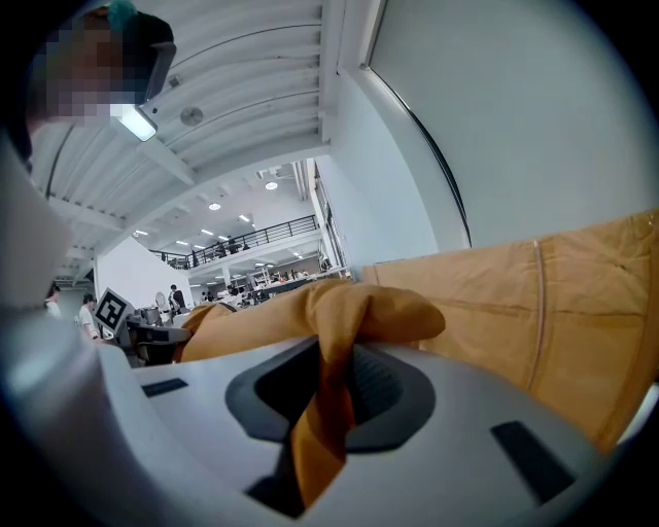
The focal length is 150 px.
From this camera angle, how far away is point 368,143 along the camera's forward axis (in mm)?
984

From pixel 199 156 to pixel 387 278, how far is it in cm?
264.2

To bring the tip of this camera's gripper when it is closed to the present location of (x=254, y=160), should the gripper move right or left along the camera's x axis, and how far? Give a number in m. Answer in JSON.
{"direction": "left", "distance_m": 0.987}

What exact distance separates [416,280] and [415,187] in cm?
52.6

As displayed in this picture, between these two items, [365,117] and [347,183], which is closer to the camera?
[365,117]

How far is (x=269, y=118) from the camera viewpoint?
1.37 metres

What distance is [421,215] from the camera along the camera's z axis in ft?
2.41

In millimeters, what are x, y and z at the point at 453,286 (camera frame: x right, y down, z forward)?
(543, 128, 577)

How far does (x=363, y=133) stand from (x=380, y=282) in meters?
1.26

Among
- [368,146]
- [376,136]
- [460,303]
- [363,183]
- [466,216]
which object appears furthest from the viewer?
[363,183]

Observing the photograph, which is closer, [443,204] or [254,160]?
[443,204]

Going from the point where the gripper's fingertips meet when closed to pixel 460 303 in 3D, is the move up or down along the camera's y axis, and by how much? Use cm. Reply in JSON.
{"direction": "down", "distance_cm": 14.5}

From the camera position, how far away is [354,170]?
1399mm

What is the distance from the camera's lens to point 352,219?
6.443ft

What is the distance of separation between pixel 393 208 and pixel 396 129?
0.50 metres

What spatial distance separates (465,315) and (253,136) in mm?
2574

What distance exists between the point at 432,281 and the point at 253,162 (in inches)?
90.11

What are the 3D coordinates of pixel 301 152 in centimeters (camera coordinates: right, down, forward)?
(-39.2, -139.7, 181.6)

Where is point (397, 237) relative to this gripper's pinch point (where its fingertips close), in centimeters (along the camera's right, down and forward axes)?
(47.6, -19.7, 92.0)

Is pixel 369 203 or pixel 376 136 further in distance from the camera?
pixel 369 203

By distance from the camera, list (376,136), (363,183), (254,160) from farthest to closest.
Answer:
1. (254,160)
2. (363,183)
3. (376,136)

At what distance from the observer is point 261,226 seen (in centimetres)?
454.2

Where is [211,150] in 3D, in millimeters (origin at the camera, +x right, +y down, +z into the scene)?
(-1520, -1369, 1453)

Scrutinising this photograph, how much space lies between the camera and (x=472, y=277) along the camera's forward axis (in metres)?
0.47

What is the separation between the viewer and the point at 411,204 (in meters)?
0.79

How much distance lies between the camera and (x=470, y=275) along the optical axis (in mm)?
482

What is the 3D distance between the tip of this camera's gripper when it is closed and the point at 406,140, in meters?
1.05
